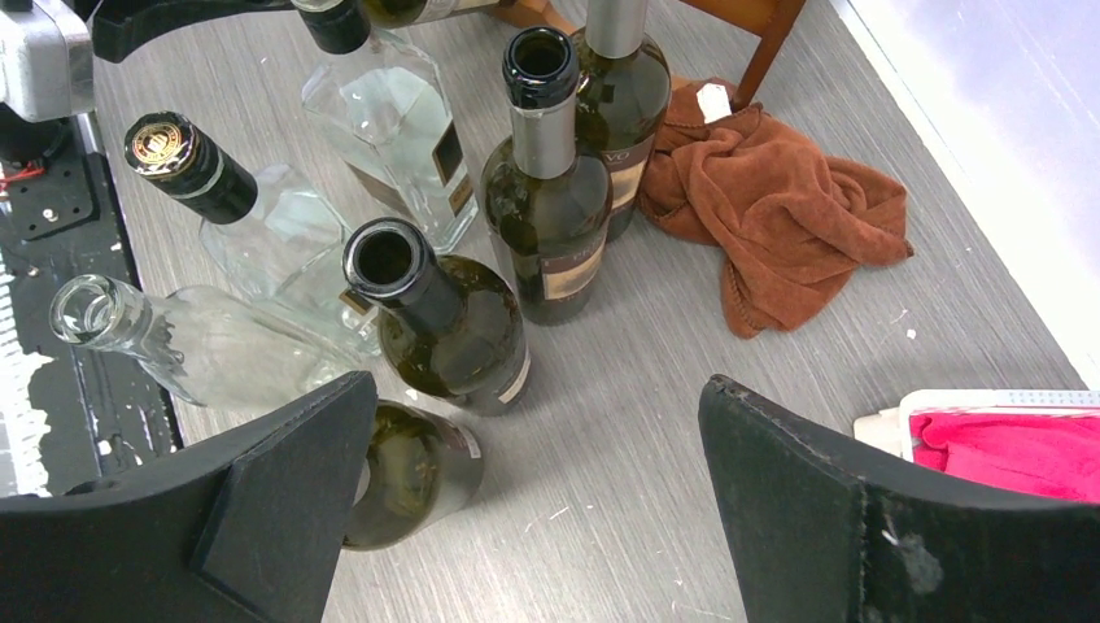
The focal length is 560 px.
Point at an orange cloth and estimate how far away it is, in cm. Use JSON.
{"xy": [799, 210], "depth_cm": 43.2}
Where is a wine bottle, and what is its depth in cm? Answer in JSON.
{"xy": [624, 94], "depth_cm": 30.4}
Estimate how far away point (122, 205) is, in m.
0.52
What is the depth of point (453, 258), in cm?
28.4
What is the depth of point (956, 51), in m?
0.48
